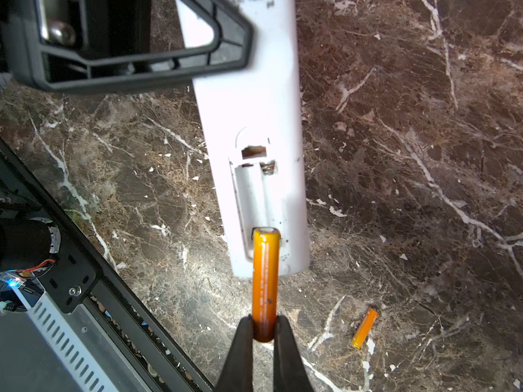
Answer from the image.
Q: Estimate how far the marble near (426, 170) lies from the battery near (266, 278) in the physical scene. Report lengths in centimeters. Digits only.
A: 26.5
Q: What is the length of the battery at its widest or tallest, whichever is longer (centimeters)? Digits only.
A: 4.3
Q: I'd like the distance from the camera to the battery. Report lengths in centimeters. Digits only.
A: 8.5
